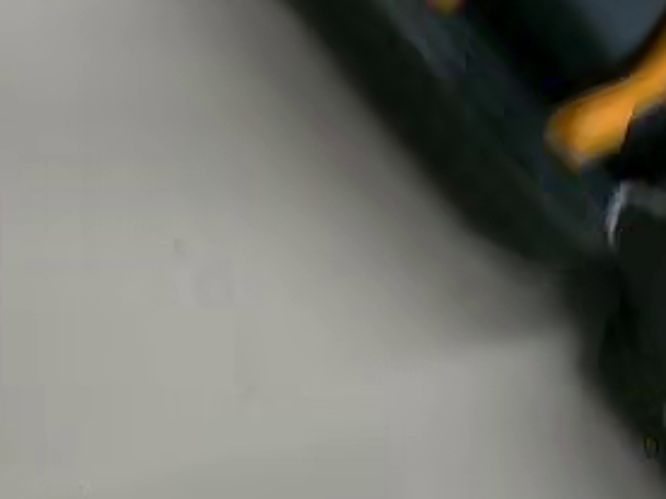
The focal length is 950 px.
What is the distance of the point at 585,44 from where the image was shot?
0.531 feet

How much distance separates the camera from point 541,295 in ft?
0.524

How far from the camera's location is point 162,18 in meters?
0.151

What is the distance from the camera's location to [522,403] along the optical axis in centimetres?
15.1

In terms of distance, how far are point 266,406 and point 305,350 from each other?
10mm

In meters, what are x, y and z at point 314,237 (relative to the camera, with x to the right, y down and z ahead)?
(-0.003, -0.002, 0.148)

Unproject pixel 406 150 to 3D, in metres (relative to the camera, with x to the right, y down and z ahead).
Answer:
(0.012, -0.016, 0.159)

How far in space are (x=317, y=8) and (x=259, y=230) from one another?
39 mm

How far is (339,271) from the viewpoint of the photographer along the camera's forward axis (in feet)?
0.485

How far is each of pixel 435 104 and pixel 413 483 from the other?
0.057 metres

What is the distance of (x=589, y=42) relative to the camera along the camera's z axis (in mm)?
162

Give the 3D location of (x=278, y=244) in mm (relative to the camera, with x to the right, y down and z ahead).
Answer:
(-9, -1, 146)

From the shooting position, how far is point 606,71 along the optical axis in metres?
0.162

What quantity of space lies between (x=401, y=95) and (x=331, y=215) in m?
0.022

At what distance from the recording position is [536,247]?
14.9 centimetres

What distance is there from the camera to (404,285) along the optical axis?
0.495 feet
